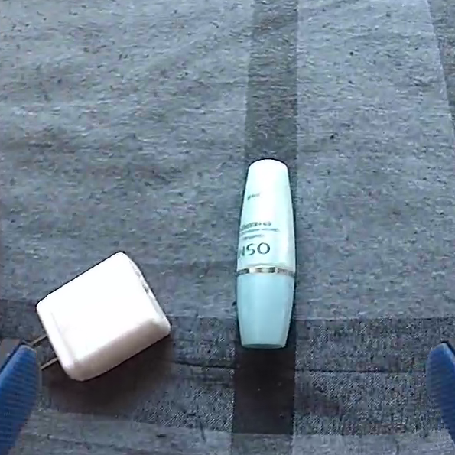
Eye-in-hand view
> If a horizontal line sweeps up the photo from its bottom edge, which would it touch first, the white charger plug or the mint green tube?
The white charger plug
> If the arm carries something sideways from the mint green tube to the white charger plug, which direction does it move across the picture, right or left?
Left
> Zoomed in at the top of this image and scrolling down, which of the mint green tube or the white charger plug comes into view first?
The mint green tube
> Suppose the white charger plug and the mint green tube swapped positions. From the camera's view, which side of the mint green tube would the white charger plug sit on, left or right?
Right
